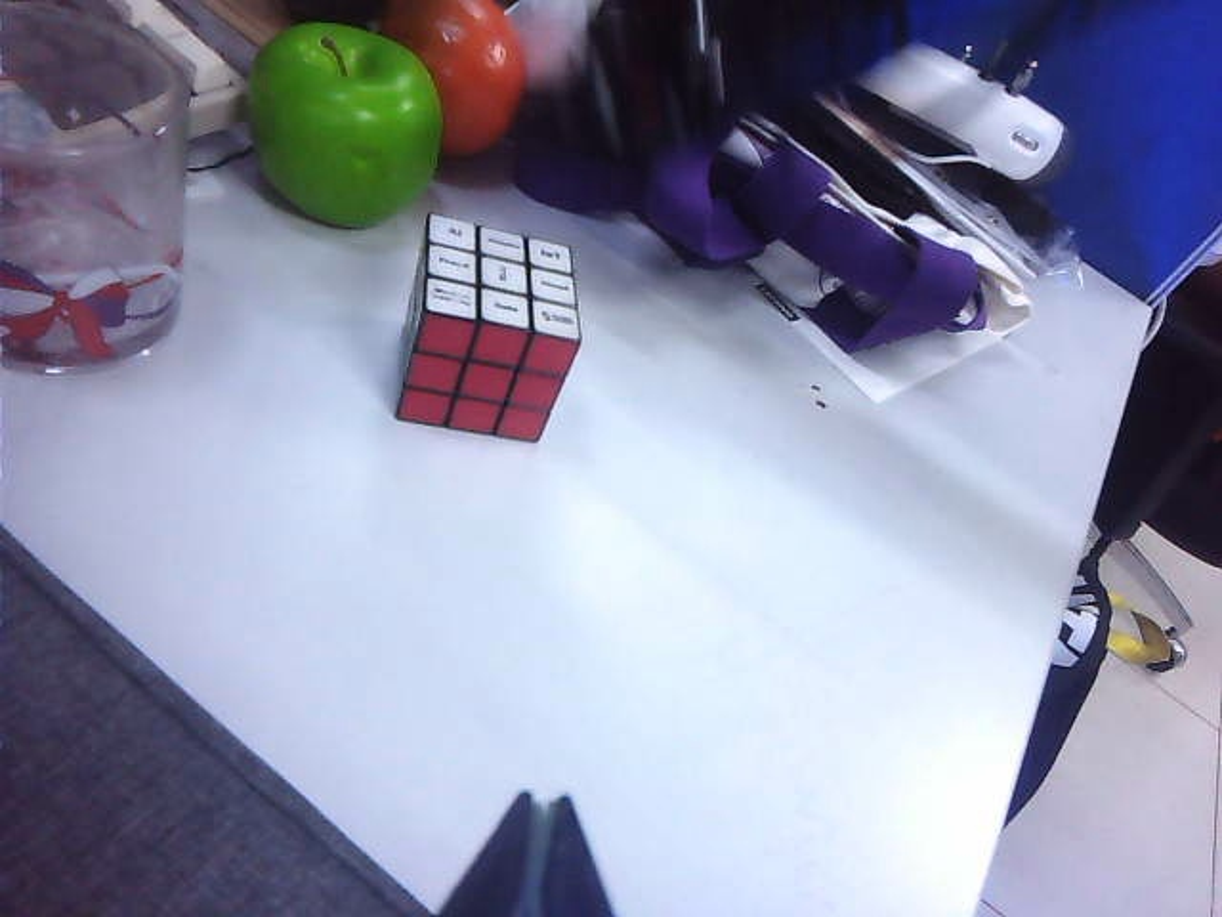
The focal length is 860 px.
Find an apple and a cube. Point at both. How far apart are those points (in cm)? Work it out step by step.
Apple: pixel (346, 109), depth ≈ 33.8 cm
Cube: pixel (493, 323), depth ≈ 29.2 cm
Difference in the image plane ≈ 11.0 cm
Depth difference = 33.8 - 29.2 = 4.6 cm
Straight-line distance = √(difference in the image plane² + depth difference²) = √(11.0² + 4.6²) = 11.9 cm
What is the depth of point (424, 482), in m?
0.31
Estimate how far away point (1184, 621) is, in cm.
166.7
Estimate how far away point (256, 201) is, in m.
0.37
